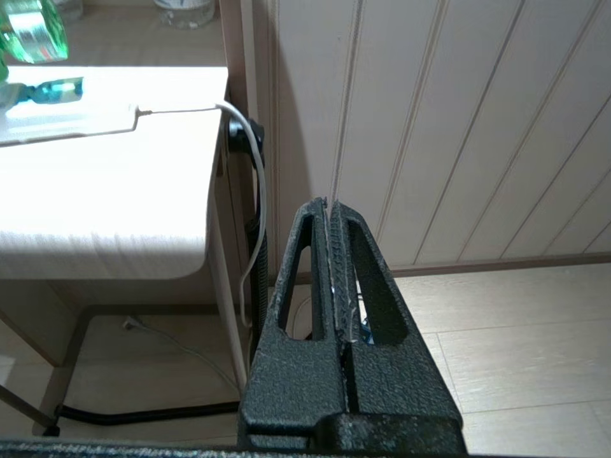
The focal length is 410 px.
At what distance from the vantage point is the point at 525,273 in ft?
3.90

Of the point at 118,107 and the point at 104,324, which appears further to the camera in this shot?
the point at 104,324

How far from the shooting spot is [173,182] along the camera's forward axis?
305 mm

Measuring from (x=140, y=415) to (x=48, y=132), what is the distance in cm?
78.7

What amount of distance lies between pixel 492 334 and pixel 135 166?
3.389ft

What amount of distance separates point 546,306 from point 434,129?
2.141 feet

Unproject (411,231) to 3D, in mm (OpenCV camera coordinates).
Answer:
(274, 6, 1081)

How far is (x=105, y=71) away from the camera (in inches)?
15.12

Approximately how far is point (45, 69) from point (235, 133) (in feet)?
0.61

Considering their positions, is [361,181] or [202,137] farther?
[361,181]

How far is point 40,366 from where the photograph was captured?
979mm

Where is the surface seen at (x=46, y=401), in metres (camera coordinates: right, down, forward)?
(-0.603, 0.402, 0.927)

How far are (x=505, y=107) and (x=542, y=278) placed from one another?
2.040 feet

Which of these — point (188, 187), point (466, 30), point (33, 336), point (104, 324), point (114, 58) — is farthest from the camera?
point (104, 324)

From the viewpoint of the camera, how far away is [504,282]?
1169 mm

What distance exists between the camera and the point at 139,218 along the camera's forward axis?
306 millimetres

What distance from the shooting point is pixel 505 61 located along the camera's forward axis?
0.70 metres

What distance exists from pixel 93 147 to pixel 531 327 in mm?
1128

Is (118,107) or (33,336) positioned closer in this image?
(118,107)

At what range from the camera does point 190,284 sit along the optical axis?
1.03m

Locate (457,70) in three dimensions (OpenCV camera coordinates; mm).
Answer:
(258, -270, 705)

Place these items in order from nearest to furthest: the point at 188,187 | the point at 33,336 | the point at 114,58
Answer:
the point at 188,187
the point at 114,58
the point at 33,336

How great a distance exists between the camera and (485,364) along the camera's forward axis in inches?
40.49
